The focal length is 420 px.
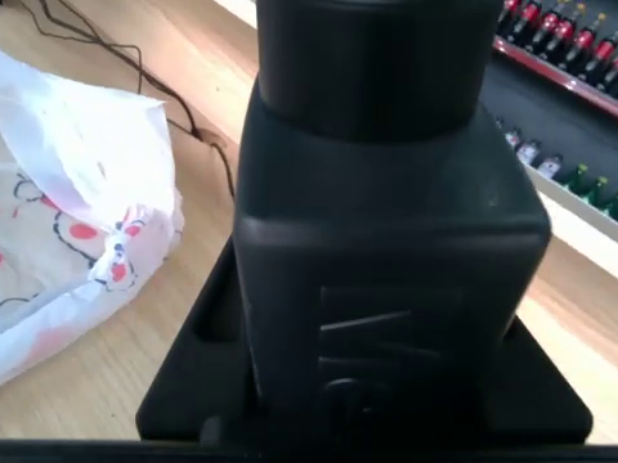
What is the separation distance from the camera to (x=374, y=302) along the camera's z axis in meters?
0.06

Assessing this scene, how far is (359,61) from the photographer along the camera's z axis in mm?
51

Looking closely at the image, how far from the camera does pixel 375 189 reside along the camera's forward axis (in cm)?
5.3

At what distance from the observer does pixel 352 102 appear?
55 millimetres

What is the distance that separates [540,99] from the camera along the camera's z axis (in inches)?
67.72

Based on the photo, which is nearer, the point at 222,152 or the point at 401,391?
the point at 401,391

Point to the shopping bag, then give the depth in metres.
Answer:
(27, 232), 0.270 metres

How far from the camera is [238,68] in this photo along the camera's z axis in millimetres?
512

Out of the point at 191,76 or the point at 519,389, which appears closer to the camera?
the point at 519,389

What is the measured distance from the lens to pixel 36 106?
0.33 metres

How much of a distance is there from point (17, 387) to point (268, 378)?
19.5cm

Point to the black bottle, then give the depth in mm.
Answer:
(386,257), 50 mm

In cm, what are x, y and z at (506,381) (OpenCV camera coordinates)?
(3.5, 2.6, 7.3)

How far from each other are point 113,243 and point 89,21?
1.869 feet

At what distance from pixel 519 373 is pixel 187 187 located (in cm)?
38.2

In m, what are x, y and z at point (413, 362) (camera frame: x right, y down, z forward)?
(0.016, 0.020, 0.064)

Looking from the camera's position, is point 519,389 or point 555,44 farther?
point 555,44

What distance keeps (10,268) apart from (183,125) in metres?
0.31

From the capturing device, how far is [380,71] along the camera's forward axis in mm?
52
